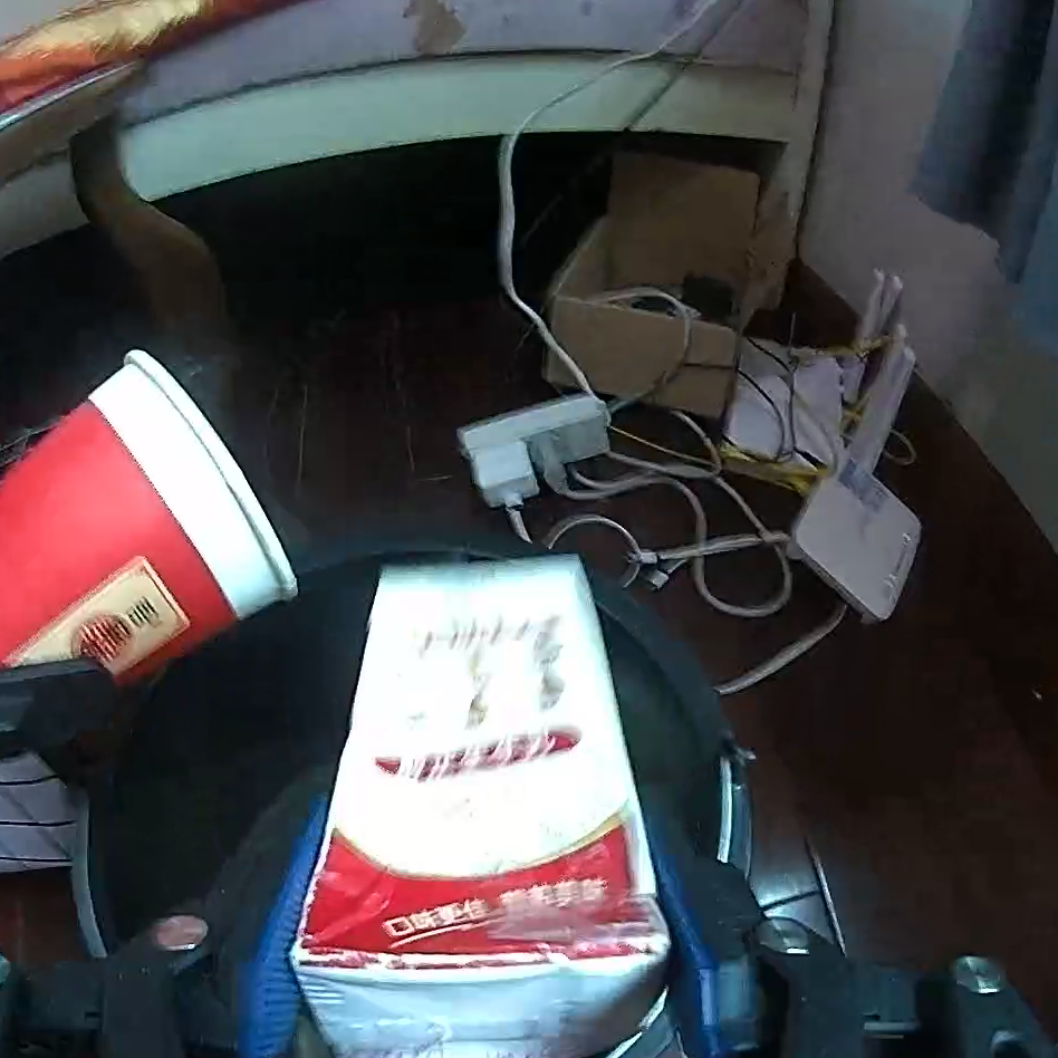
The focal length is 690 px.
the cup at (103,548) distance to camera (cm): 12.2
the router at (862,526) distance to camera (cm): 53.7
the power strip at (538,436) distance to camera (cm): 59.9
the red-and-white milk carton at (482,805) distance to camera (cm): 10.0
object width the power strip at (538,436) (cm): 8.2
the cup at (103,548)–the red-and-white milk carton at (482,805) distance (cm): 9.0
